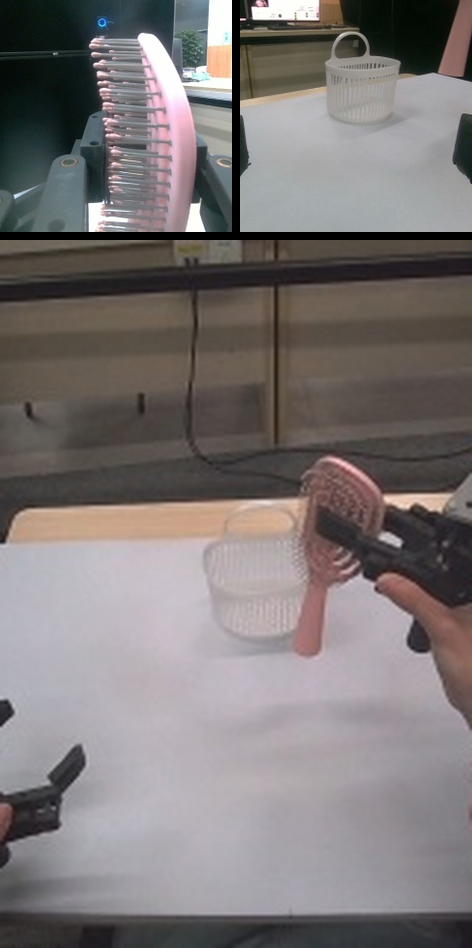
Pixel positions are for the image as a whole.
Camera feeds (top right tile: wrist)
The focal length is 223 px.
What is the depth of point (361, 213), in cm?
20.5
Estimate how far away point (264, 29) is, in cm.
155.4
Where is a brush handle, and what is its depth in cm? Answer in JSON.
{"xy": [462, 33], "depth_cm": 27.6}
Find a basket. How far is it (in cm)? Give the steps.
Location: (361, 91)
Edges: (325, 73), (395, 83)
Apparent size = √((395 − 325)² + (83 − 73)²) = 71 px
Real size ≈ 11.7 cm
Depth = focal length × real size / apparent size = 223 × 11.7 / 71 = 36.7 cm
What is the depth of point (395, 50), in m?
1.60
